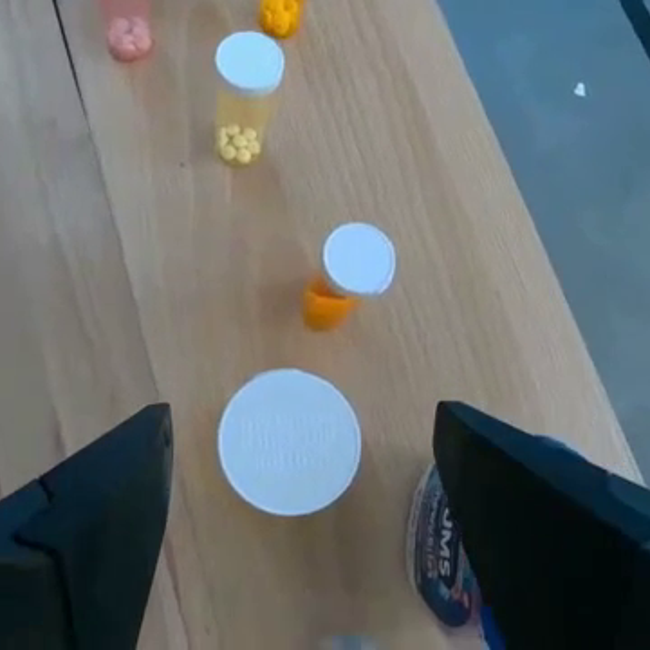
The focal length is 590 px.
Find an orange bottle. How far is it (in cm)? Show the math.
Position in the image: (360, 262)
Edge pixels: (323, 269), (379, 294)
Span in pixels = √((379 − 323)² + (294 − 269)²) = 61 px
Physical span ≈ 2.1 cm
Depth = focal length × physical span / span in pixels = 590 × 2.1 / 61 = 20.3 cm
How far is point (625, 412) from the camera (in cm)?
132.6
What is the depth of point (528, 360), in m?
0.265
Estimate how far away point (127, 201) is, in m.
0.265
